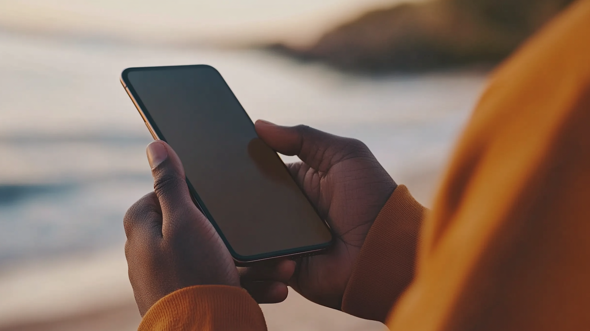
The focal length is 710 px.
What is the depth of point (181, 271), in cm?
35.2
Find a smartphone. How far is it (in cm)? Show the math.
Pixel: (227, 164)
Edges: (149, 67), (301, 256)
Apparent span = sqrt((301 - 149)^2 + (256 - 67)^2) = 243 px
Real span: about 14.5 cm
Distance = focal length * real span / apparent span = 710 * 14.5 / 243 = 42.4 cm
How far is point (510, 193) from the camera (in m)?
0.200
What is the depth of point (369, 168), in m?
0.442
